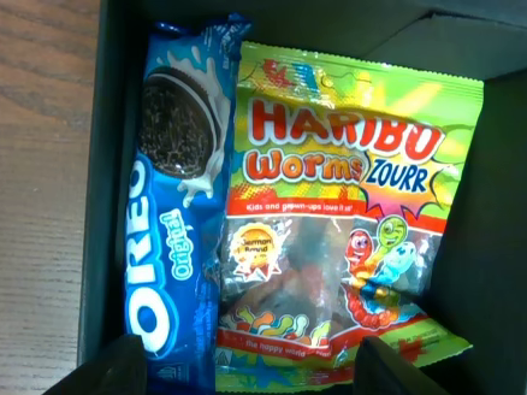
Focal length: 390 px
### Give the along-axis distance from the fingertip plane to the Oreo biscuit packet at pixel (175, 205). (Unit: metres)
0.086

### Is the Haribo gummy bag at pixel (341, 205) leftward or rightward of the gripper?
right

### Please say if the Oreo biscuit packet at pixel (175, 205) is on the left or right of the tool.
left

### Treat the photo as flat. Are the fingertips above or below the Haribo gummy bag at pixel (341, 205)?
below

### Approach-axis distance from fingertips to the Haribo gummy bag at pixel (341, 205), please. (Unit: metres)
0.117

